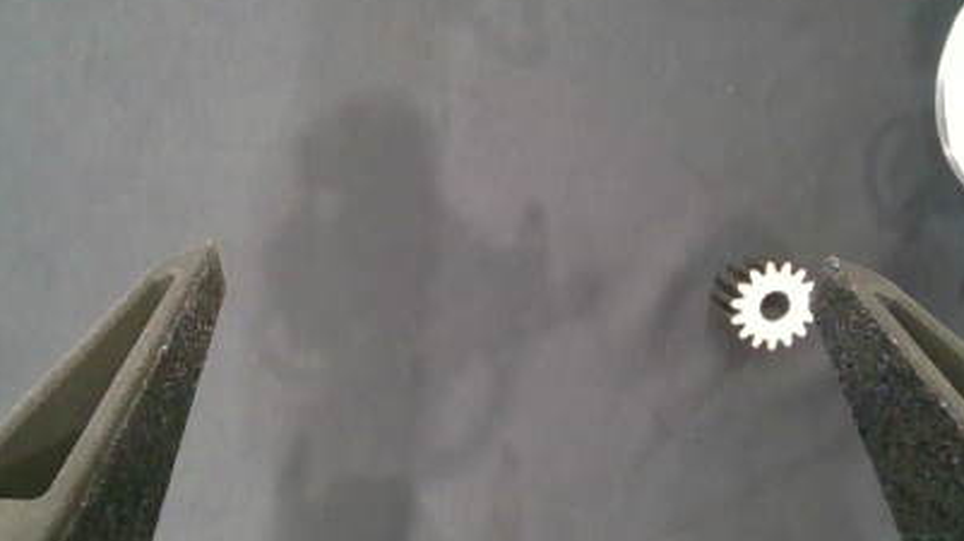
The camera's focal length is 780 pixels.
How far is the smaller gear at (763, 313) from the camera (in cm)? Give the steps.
True span: about 4.0 cm
Opposite edges: (763, 263), (763, 347)
Span in the image = 347 - 263 = 84 px
Distance = focal length * true span / span in the image = 780 * 4.0 / 84 = 37.1 cm
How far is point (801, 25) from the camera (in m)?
0.362
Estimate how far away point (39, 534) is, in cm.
7.1
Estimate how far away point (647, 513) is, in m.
0.412
